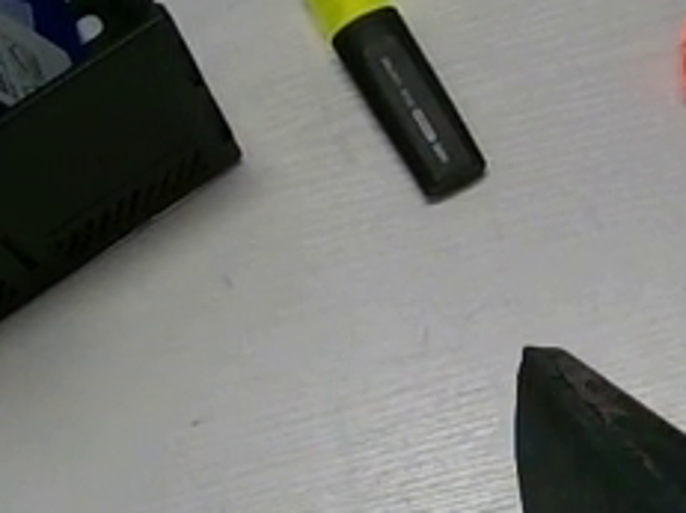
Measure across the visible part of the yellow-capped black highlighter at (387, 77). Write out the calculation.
True size ≈ 2.6 cm
Edges: (361, 94), (424, 54)
Size in pixels = sqrt((424 - 361)^2 + (94 - 54)^2) = 75 px
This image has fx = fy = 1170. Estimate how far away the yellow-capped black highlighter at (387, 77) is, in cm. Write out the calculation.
Distance = focal length * true size / size in pixels = 1170 * 2.6 / 75 = 40.6 cm
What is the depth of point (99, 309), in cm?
42.0
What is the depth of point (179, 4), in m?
0.471
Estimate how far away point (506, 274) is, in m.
0.391
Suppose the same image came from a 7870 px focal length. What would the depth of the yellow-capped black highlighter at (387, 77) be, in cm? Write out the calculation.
Distance = focal length * true size / size in pixels = 7870 * 2.6 / 75 = 272.8 cm
